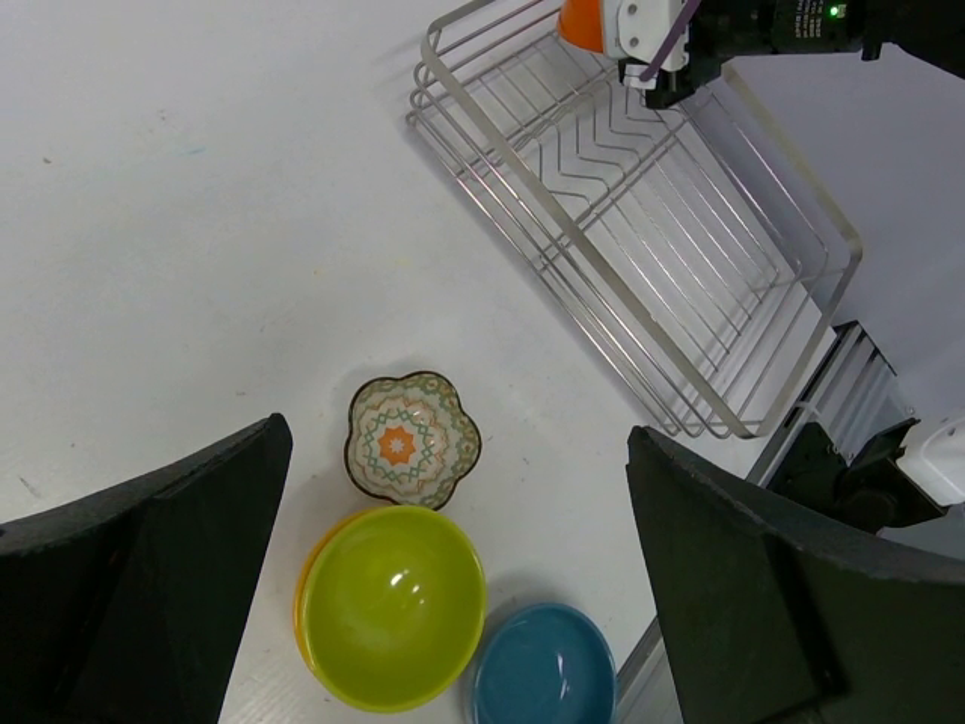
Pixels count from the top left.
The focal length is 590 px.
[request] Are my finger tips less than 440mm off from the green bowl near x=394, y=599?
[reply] Yes
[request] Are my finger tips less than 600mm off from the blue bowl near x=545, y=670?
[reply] Yes
